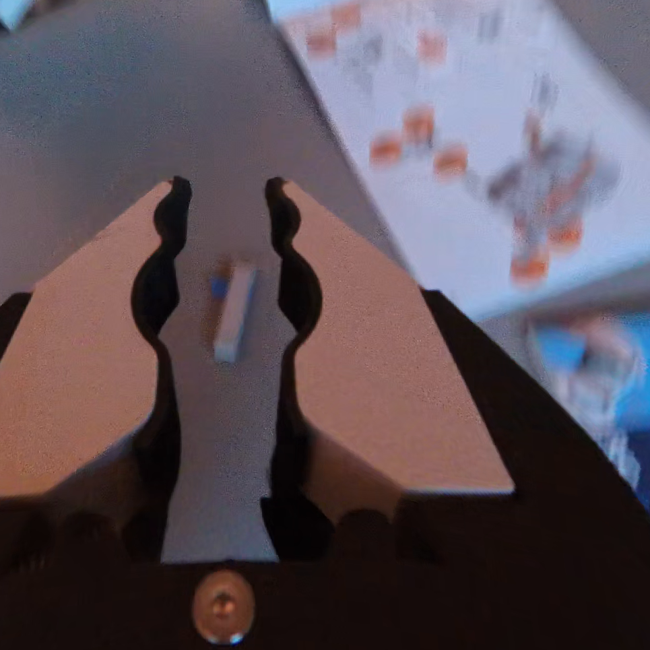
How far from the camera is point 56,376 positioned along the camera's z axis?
0.246 ft

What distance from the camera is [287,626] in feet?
0.180

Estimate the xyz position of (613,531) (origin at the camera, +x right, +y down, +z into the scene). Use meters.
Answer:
(0.030, 0.021, 0.071)

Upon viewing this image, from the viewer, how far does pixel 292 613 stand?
56 mm

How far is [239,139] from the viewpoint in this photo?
240 mm

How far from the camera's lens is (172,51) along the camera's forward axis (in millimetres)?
254

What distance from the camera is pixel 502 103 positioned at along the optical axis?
25.0 cm

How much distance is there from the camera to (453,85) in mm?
251

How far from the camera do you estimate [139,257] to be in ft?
0.319

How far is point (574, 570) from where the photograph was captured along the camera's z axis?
67mm
